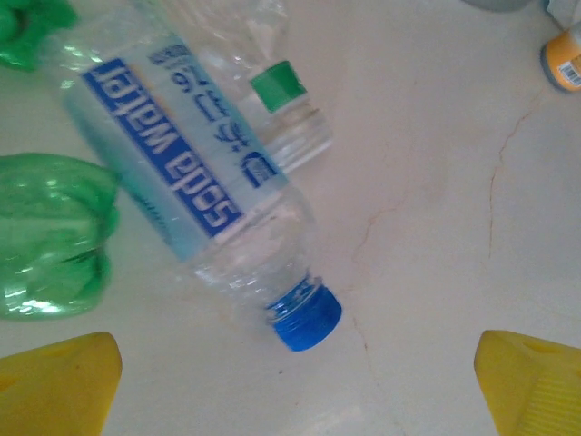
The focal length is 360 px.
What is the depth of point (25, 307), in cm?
11.9
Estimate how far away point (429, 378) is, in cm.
22.0
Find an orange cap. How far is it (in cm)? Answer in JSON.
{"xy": [563, 59], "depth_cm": 30.9}
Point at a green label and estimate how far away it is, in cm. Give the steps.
Location: (286, 100)
Opposite edges: (266, 69), (287, 103)
Apparent size = √((287 − 266)² + (103 − 69)²) = 40 px
True size ≈ 1.9 cm
Depth = focal length × true size / apparent size = 360 × 1.9 / 40 = 17.1 cm
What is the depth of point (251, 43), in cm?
16.7
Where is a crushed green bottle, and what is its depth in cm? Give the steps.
Location: (50, 236)
Opposite edges: (59, 155), (59, 316)
Apparent size = 316 − 155 = 161 px
True size ≈ 5.7 cm
Depth = focal length × true size / apparent size = 360 × 5.7 / 161 = 12.7 cm
